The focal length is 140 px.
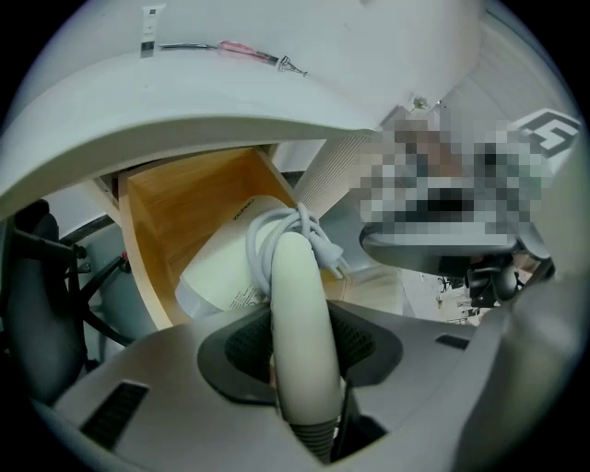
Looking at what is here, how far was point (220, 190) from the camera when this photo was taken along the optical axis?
0.791ft

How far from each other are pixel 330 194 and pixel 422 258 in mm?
760

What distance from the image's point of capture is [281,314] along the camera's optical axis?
7.0cm

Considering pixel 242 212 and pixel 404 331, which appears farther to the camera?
pixel 242 212

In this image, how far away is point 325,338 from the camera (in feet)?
0.202

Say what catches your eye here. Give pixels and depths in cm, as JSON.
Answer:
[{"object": "white hair dryer", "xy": [226, 267], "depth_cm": 9.4}, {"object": "open wooden drawer", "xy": [183, 193], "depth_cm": 19.1}]

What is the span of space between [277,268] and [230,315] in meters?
0.040

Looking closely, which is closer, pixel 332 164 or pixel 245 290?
pixel 245 290

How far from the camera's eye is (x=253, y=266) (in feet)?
0.303

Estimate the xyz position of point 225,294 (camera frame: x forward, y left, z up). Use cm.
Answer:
(8.8, 5.1, -4.3)

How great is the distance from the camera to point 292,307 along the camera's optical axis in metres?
0.072

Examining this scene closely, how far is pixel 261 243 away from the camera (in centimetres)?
10.0

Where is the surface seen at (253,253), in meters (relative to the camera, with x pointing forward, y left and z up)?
(0.094, 0.030, -0.014)

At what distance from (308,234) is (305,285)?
43 millimetres

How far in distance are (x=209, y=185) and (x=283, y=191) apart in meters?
0.140

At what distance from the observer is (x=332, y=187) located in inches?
28.32

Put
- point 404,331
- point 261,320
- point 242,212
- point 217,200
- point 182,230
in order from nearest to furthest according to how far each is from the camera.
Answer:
point 404,331, point 261,320, point 242,212, point 182,230, point 217,200

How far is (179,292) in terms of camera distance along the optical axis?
0.087 meters
